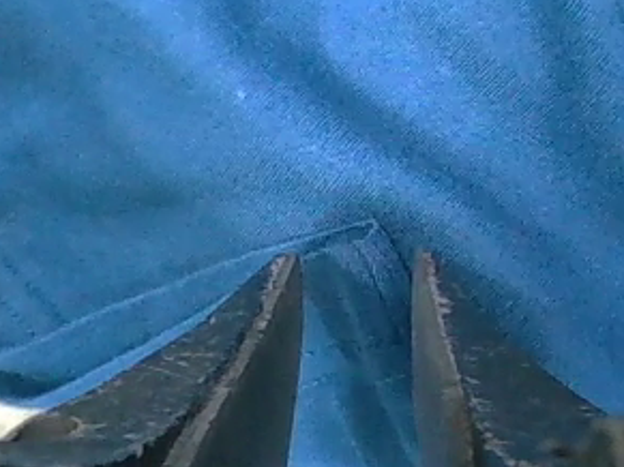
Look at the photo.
The depth of the point at (x=206, y=388) is 4 inches.
The image puts the point at (x=575, y=296) at a depth of 6 inches.
The point at (x=16, y=46) sits 7 inches from the camera.
From the viewpoint of this photo, the point at (x=284, y=133) is 6 inches away.
The image puts the point at (x=93, y=9) at a depth of 7 inches.
By my estimate, the point at (x=425, y=172) is 6 inches from the camera.
The depth at the point at (x=71, y=41) is 7 inches.
The distance from the point at (x=16, y=46) to the point at (x=425, y=172) is 4 inches.
